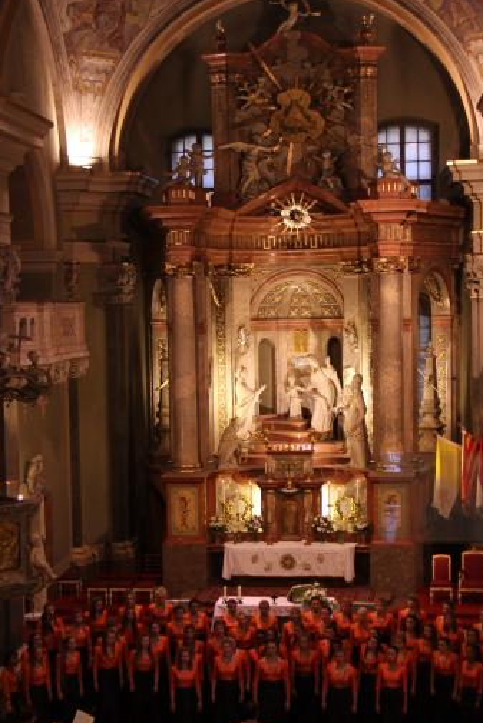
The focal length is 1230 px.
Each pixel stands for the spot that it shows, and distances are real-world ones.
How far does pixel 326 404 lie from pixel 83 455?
183 inches

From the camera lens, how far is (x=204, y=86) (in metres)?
24.7

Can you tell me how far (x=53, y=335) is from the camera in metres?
18.3

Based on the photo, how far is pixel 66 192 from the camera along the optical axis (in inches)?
888

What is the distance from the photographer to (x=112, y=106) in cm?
2291

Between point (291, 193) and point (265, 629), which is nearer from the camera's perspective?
point (265, 629)

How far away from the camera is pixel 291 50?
23.6 metres

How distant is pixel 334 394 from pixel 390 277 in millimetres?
2603

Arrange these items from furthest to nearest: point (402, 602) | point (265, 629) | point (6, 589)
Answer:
point (402, 602), point (265, 629), point (6, 589)

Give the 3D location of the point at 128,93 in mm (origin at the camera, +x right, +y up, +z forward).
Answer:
(-2084, 4934, 22965)

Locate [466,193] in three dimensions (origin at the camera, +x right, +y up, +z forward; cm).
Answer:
(408, 304, 2240)

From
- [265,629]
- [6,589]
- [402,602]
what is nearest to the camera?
[6,589]

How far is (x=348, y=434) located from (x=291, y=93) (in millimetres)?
6521

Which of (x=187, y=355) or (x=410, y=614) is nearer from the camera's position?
(x=410, y=614)

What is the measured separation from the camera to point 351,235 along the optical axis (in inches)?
912

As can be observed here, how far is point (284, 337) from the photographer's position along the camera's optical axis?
23.9m

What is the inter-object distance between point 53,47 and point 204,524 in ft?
29.2

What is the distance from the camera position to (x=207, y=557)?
2229 centimetres

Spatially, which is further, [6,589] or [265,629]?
[265,629]

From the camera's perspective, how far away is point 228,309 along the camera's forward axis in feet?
78.2

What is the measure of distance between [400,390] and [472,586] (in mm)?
3757

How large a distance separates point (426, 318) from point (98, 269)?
6393mm

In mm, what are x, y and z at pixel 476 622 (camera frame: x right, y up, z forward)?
(3761, -4173, 19550)
